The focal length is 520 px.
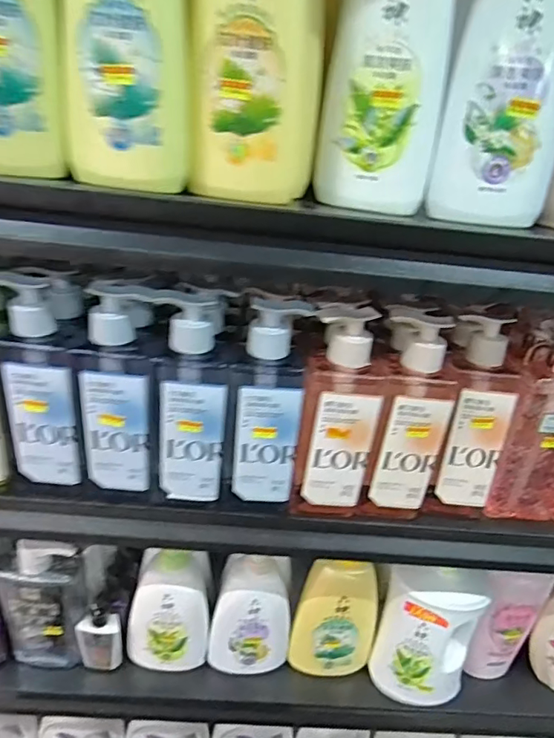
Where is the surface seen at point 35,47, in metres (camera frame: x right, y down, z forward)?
(-0.165, -0.220, 0.354)

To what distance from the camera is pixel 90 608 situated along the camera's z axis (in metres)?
0.672

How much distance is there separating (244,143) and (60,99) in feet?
0.442

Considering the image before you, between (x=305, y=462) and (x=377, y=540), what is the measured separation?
0.141 metres

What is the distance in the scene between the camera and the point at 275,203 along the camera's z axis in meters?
0.409

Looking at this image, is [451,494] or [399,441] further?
[451,494]

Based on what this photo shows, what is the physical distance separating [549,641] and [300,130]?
2.433 ft

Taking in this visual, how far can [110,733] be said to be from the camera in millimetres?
850

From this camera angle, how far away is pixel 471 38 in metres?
0.370

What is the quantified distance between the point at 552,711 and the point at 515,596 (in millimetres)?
248

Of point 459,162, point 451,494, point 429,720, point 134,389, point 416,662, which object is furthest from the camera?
point 429,720

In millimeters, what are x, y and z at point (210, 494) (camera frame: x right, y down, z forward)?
(-67, 125, 520)

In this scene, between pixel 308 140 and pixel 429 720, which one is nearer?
pixel 308 140

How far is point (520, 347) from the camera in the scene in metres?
0.559

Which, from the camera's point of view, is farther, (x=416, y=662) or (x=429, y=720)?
(x=429, y=720)

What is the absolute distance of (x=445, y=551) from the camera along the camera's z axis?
579 mm

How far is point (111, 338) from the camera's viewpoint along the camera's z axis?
45.7 cm

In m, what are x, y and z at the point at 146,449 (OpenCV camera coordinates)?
(-0.125, 0.077, 0.497)

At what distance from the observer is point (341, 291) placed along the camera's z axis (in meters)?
0.540

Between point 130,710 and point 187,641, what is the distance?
0.163 metres

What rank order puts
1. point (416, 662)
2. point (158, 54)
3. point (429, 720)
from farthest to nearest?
1. point (429, 720)
2. point (416, 662)
3. point (158, 54)

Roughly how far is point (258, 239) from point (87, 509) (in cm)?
32.4

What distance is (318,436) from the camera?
484mm
